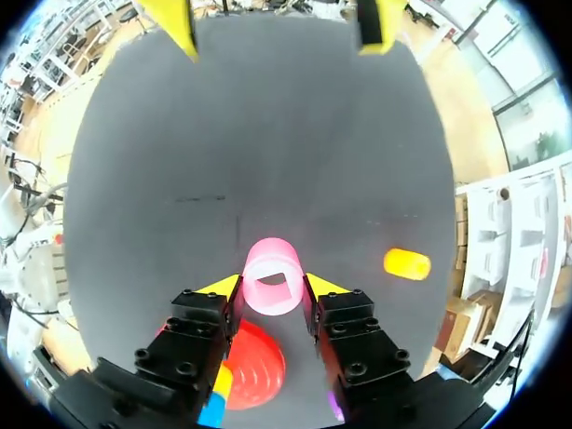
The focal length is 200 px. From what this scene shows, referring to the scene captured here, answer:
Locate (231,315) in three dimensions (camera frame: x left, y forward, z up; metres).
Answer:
(0.025, 0.083, -0.049)

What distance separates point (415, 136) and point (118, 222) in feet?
1.426

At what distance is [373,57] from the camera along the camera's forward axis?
0.225m

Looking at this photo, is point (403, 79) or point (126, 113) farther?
point (403, 79)

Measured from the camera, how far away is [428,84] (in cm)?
23.1

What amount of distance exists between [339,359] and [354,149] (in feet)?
0.714

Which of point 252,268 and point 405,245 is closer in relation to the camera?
point 252,268

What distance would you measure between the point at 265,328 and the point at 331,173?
0.645ft

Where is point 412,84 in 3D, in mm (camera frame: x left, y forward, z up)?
(-219, 228, 218)

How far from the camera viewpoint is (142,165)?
200mm

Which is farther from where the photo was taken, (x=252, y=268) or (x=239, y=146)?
(x=239, y=146)

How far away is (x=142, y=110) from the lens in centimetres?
20.1

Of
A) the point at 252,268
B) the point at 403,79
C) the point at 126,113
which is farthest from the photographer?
the point at 403,79

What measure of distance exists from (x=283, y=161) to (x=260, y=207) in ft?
0.188

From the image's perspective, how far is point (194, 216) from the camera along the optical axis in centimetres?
20.4

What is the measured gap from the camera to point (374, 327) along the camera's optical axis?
67mm

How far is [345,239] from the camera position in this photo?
8.39 inches

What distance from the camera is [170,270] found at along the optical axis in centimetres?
20.0

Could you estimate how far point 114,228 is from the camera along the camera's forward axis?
0.195 m

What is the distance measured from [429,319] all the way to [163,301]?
384mm

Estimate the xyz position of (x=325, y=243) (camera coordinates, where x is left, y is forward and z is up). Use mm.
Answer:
(-43, 212, -32)

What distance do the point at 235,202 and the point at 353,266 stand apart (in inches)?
5.96

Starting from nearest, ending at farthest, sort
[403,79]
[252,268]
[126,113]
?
[252,268]
[126,113]
[403,79]
